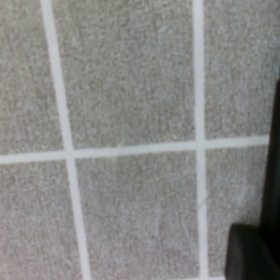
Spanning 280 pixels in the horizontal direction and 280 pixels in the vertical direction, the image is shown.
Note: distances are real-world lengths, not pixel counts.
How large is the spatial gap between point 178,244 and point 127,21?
2.24 inches

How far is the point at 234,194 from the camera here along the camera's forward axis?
0.313 ft

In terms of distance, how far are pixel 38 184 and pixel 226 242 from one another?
2.03 inches

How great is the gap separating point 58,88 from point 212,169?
0.042m

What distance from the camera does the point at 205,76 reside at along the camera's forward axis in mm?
85

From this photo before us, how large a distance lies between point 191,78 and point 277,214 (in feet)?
0.134

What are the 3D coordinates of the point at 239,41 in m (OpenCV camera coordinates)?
(0.022, -0.022, 0.084)

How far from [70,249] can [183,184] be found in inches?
1.31

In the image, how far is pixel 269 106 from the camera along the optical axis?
0.089m

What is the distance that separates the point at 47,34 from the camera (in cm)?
8.0

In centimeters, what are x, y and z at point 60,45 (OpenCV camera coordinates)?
(-1.7, -2.0, 8.1)

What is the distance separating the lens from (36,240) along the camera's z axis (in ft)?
0.308

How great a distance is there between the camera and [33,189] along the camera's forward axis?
90 mm

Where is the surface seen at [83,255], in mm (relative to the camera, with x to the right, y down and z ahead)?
(-15, 30, 97)

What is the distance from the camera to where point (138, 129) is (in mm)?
88

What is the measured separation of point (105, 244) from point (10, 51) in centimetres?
5.2

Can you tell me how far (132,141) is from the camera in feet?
0.290

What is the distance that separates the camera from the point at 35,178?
0.089m
